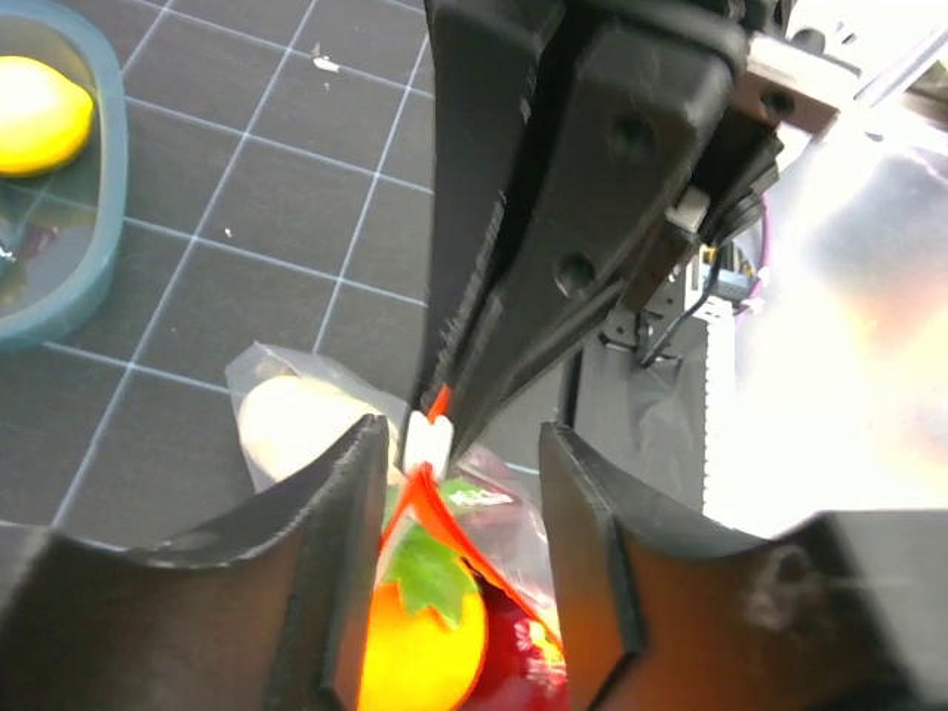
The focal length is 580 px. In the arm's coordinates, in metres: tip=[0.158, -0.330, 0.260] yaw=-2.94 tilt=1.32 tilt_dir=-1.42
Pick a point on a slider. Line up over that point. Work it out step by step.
Slider: pixel (427, 440)
Where the gripper would land: (462, 429)
Offset right in the picture ≈ -0.007 m
Offset up in the picture ≈ -0.002 m
Picture right, in the arm's axes = (cos(yaw), sin(yaw)) = (cos(-2.94), sin(-2.94)) = (-0.980, -0.200)
Picture up, in the arm's axes = (-sin(yaw), cos(yaw)) = (0.200, -0.980)
Move = offset right × picture right + offset up × picture up = -0.007 × (-0.980, -0.200) + (-0.002) × (0.200, -0.980) = (0.006, 0.003) m
New position = tip + move = (0.158, -0.330) + (0.006, 0.003) = (0.164, -0.327) m
Length of the move = √(0.006² + 0.003²) = 0.007 m
Lined up to begin with (within 0.02 m)? 0.007 < 0.02, so yes
